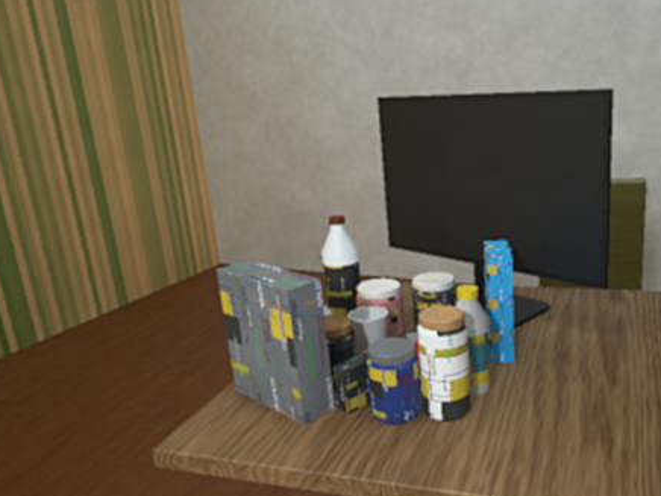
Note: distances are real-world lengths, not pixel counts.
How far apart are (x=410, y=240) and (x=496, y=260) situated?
0.411 metres

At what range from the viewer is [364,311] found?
1.137 meters

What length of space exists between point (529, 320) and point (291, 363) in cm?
52.1

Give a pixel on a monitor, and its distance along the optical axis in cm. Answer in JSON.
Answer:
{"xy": [502, 182], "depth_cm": 116.4}

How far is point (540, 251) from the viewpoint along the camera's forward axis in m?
1.132

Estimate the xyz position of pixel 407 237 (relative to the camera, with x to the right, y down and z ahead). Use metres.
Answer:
(0.167, -0.023, 1.398)

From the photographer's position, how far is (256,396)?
39.55 inches

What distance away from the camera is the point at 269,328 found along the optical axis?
36.44 inches

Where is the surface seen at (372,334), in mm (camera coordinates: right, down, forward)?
(70, 146, 1083)

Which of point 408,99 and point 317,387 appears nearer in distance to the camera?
point 317,387

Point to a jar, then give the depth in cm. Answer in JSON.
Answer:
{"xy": [393, 381], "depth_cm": 86.7}

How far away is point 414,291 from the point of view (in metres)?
1.172

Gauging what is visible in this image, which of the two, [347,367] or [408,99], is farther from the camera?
[408,99]

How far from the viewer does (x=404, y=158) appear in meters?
1.349

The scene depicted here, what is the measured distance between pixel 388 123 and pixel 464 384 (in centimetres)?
66.7

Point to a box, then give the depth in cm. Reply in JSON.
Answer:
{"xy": [278, 339], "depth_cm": 91.4}

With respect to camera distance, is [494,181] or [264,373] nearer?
[264,373]

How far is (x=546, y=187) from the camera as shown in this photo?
3.586ft

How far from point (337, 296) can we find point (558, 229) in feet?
1.401

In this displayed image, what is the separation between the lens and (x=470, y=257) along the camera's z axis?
1266 millimetres

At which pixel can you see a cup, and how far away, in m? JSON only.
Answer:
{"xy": [369, 328], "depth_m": 1.078}
